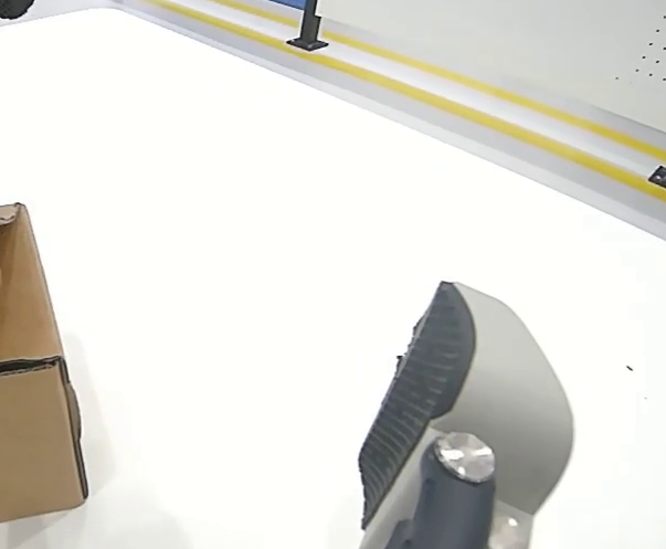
Prompt: How far is it from the spot at pixel <460, 331> over to the spot at pixel <358, 30>?
(A) 16.4 ft
(B) 32.8 ft
(C) 8.2 ft
Response: (C) 8.2 ft

Prompt: Is the spot at pixel <460, 331> or is the spot at pixel <374, 52> the farther one from the camera?
(A) the spot at pixel <460, 331>
(B) the spot at pixel <374, 52>
Response: (B) the spot at pixel <374, 52>

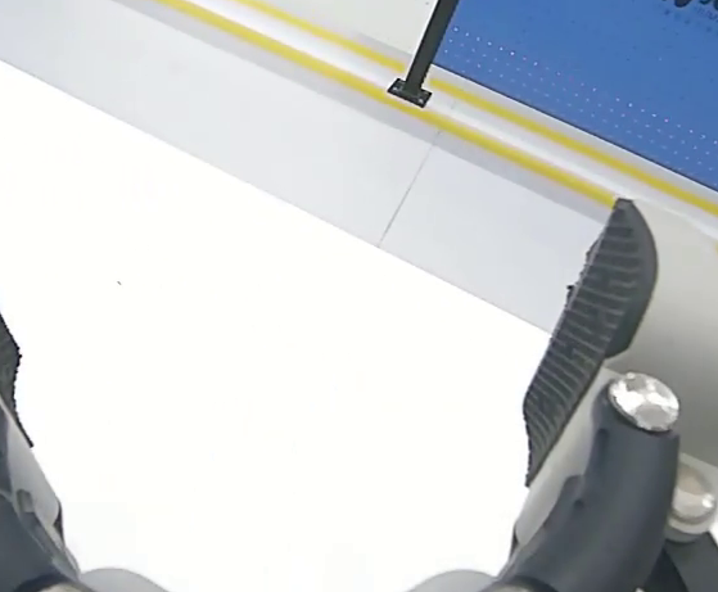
Prompt: How far is it from the spot at pixel <483, 330> over to the spot at pixel <57, 416>?
(A) 0.6 ft
(B) 0.4 ft
(C) 0.8 ft
Response: (C) 0.8 ft

Prompt: Is the spot at pixel <709, 135> or is the spot at pixel <57, 416> the farther one from the camera?
(A) the spot at pixel <709, 135>
(B) the spot at pixel <57, 416>
Response: (A) the spot at pixel <709, 135>

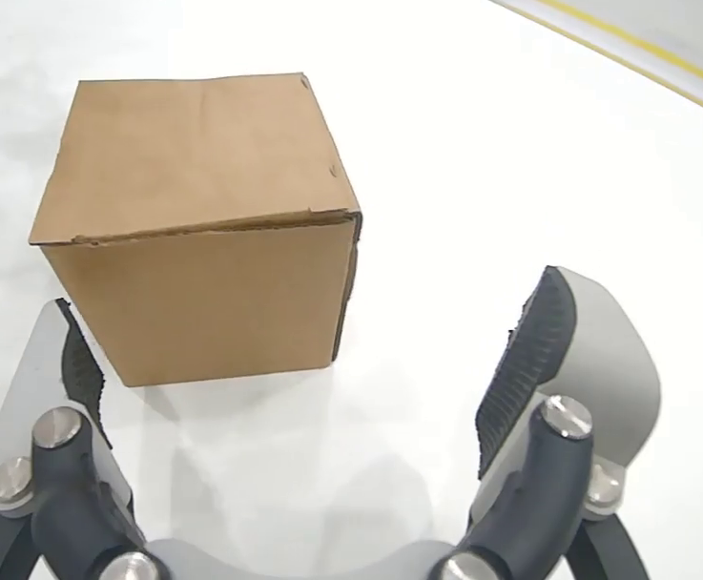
Prompt: How far is it from the spot at pixel <662, 315> over to the spot at pixel <511, 200>?
(A) 0.3 ft
(B) 1.0 ft
(C) 0.5 ft
(D) 1.9 ft
Response: (A) 0.3 ft

Prompt: Is the spot at pixel <662, 315> or is the spot at pixel <511, 200> the farther one from the camera?
(A) the spot at pixel <662, 315>
(B) the spot at pixel <511, 200>
Response: (B) the spot at pixel <511, 200>

